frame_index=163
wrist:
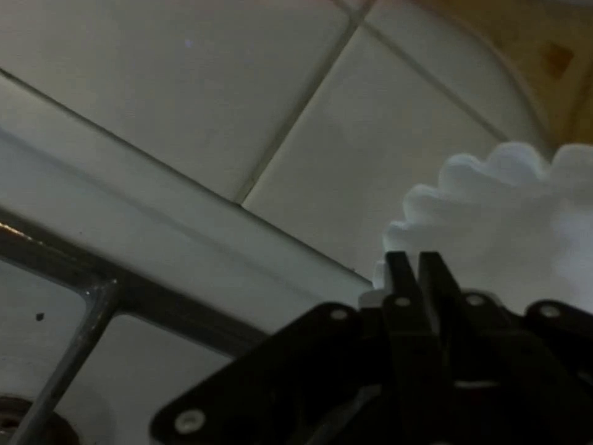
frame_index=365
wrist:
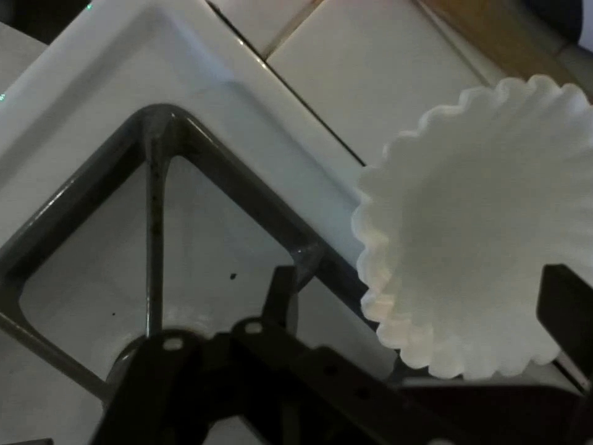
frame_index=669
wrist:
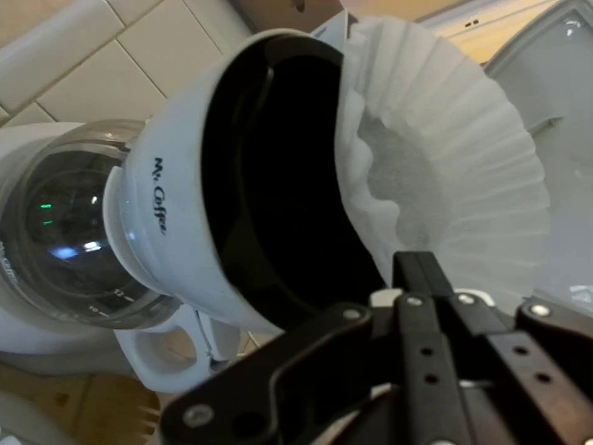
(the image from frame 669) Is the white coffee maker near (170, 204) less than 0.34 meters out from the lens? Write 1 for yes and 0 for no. 1
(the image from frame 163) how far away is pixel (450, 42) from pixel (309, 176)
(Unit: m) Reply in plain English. Looks like 0.073 meters.
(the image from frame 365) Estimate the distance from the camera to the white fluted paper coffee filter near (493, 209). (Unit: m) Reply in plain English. The depth is 0.261 meters.
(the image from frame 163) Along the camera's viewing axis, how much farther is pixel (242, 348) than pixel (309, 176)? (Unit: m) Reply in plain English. Around 0.028 meters deeper.
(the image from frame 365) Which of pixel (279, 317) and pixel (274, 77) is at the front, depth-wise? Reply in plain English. It looks like pixel (279, 317) is nearer.
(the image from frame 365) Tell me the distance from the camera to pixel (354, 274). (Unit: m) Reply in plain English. It's 0.265 meters away.
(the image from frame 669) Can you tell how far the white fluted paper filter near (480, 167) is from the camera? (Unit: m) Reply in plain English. 0.196 meters, roughly.
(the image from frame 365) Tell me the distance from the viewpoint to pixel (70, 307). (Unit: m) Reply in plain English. Maybe 0.283 meters.
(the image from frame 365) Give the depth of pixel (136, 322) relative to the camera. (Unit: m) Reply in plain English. It's about 0.289 meters away.
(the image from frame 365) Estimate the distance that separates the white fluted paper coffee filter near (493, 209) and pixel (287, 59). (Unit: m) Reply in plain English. approx 0.146 meters
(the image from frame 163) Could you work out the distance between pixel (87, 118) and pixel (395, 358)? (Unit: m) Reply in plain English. Approximately 0.132 meters.
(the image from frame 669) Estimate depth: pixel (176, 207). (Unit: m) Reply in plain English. The depth is 0.182 meters.
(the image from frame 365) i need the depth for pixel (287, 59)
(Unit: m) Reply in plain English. The depth is 0.240 meters.
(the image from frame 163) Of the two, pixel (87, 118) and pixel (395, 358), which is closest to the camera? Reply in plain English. Pixel (395, 358), I think.
